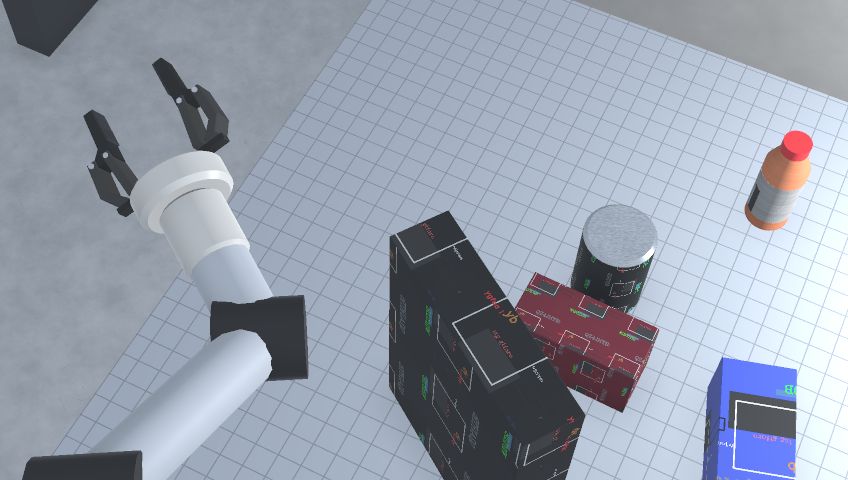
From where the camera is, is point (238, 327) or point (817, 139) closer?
point (238, 327)

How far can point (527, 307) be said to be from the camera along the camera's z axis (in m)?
1.25

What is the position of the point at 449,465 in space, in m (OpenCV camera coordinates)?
(0.024, 0.209, 1.179)

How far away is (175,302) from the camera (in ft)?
4.34

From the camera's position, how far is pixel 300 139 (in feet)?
4.73

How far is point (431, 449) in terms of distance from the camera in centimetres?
121.9

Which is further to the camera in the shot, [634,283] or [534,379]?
[634,283]

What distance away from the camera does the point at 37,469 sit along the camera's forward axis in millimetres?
773

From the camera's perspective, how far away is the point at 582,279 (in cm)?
129.1

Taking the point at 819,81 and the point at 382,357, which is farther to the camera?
the point at 819,81

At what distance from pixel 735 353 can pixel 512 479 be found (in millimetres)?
399

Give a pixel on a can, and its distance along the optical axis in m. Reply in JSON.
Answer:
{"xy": [615, 256], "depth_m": 1.238}

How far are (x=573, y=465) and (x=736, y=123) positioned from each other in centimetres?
47.6

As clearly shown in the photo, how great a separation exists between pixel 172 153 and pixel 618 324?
58.97 inches

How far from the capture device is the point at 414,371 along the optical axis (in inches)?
45.42

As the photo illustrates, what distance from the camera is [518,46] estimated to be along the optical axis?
1.52 m

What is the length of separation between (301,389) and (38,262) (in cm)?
127.9

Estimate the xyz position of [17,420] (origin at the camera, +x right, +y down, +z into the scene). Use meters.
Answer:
(-0.711, 0.316, 2.221)
